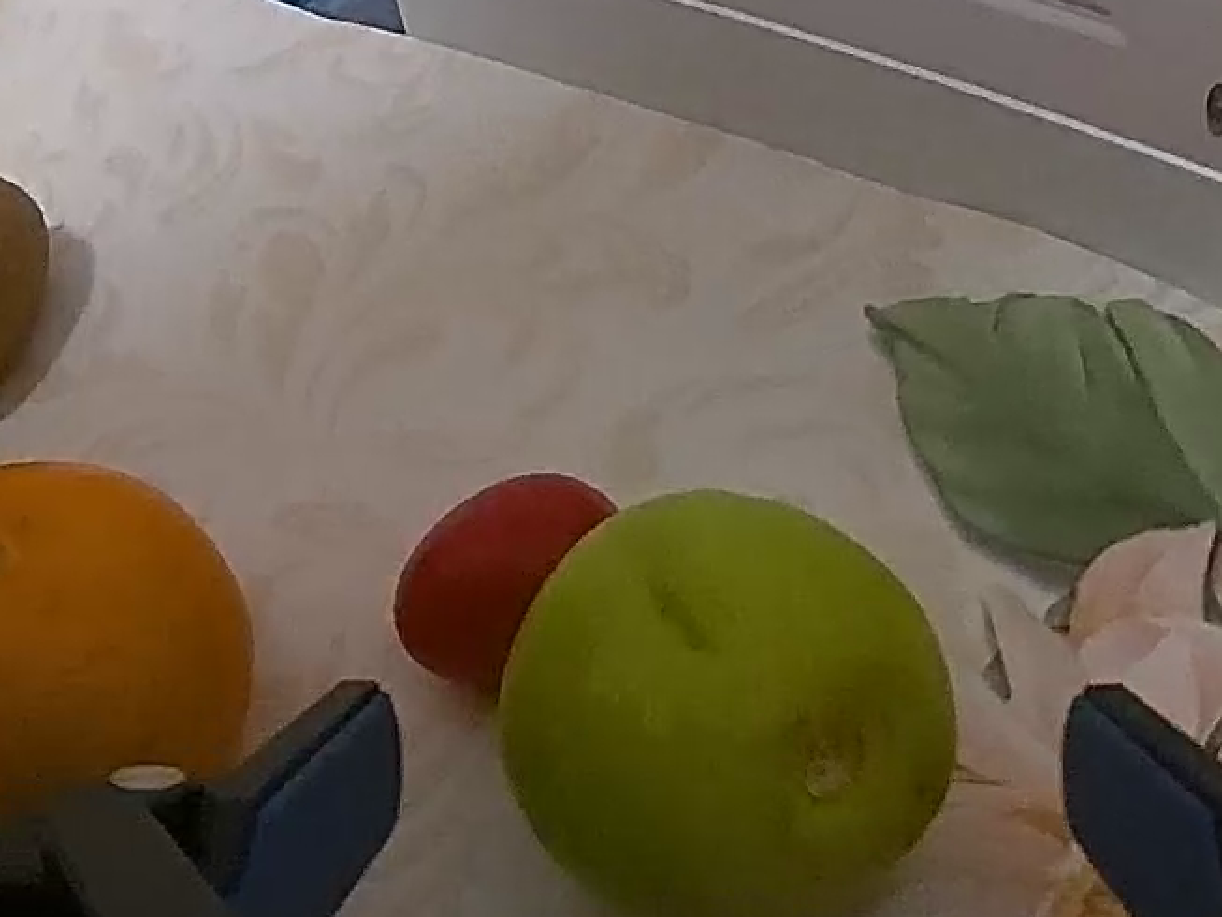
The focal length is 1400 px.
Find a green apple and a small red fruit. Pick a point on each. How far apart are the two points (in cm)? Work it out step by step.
Green apple: at (728, 717), depth ≈ 14.3 cm
Small red fruit: at (491, 586), depth ≈ 18.5 cm
Gap across the image ≈ 3.2 cm
Depth gap = 18.5 - 14.3 = 4.2 cm
Total distance = √(gap across the image² + depth gap²) = √(3.2² + 4.2²) = 5.3 cm
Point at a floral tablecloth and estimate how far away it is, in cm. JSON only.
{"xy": [369, 277], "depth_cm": 26.3}
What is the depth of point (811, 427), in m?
0.225
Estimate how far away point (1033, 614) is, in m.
0.198
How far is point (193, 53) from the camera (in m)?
0.326
